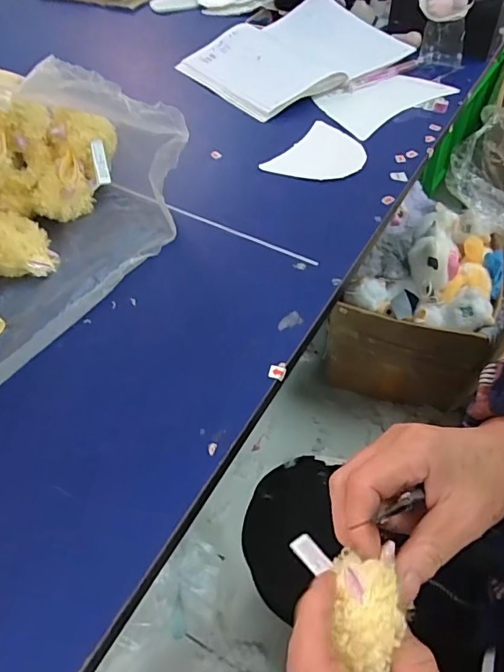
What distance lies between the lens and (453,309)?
70.4cm

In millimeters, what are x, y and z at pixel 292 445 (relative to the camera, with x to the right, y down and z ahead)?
(74, 190, 858)

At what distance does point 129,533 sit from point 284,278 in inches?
8.22

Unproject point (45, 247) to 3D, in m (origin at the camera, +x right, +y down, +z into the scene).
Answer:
(-0.166, -0.074, 0.393)

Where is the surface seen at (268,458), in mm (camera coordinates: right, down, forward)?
(30, 206, 841)

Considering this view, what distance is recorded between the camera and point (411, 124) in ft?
1.667

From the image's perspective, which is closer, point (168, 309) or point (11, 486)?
point (11, 486)

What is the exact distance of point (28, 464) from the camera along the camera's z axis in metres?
0.303

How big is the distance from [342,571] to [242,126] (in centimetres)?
46.0

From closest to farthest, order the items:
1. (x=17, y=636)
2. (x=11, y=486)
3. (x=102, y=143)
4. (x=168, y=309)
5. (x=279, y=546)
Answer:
(x=17, y=636) → (x=11, y=486) → (x=168, y=309) → (x=102, y=143) → (x=279, y=546)

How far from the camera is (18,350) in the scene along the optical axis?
0.349 m

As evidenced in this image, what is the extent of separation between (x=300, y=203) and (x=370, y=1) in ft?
1.686

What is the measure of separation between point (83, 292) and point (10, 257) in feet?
0.198

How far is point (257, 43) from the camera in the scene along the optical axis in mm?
597

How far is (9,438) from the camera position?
314 millimetres

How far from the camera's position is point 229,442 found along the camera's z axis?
30.3 cm

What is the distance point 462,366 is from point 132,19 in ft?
2.555

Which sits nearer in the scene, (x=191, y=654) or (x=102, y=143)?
(x=102, y=143)

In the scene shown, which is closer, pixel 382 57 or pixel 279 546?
pixel 279 546

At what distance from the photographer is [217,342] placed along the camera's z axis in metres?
0.352

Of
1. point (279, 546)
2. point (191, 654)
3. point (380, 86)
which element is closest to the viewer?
point (279, 546)

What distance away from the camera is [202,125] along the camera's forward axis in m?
0.519

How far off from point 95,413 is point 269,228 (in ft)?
0.690
